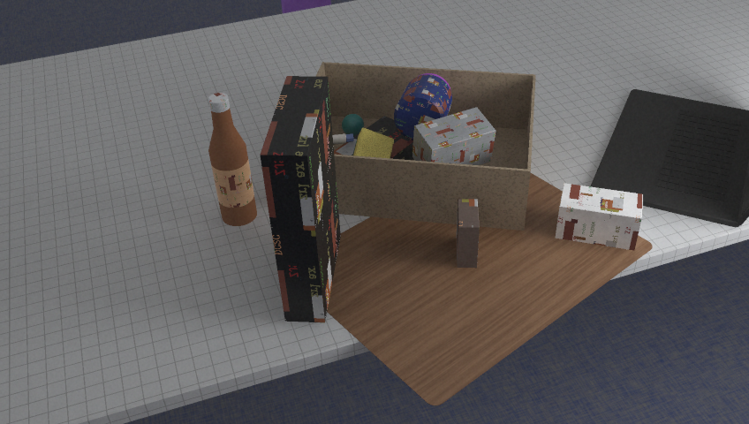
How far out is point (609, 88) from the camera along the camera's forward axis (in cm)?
164.7

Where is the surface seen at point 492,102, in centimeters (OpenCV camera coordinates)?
(22.2, -20.7, 151.0)

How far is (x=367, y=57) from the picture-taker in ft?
5.852

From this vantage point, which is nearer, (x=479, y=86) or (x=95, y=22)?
(x=479, y=86)

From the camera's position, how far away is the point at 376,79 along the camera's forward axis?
1.525 meters

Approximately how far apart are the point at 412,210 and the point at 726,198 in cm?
52.6

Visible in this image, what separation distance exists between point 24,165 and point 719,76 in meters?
1.397

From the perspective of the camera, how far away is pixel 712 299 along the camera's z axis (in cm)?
210.5

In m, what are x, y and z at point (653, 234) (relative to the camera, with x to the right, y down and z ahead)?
(0.449, 0.036, 1.294)

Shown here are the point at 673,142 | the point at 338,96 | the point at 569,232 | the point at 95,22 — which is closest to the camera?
the point at 569,232

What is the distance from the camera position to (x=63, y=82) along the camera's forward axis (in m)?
1.744

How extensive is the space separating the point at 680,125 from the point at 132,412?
108.9cm

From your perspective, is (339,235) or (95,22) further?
(95,22)

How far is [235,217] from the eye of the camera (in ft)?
4.376

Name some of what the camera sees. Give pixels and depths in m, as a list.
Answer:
- bottle [230,166]: 1.269 m

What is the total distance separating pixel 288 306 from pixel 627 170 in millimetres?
656

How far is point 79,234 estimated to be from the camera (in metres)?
1.343

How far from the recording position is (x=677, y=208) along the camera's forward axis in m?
1.324
